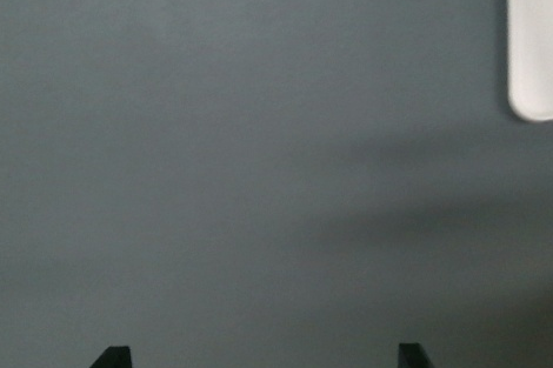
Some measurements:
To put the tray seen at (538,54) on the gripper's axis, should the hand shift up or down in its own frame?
In the gripper frame, the vertical direction toward the tray seen at (538,54) is up.
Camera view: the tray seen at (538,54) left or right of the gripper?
In the photo, the tray seen at (538,54) is found to the right of the gripper.
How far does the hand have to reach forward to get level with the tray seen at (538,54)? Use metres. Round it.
Depth-wise, along the approach, the tray seen at (538,54) lies in front of the fingers by 0.33 metres.
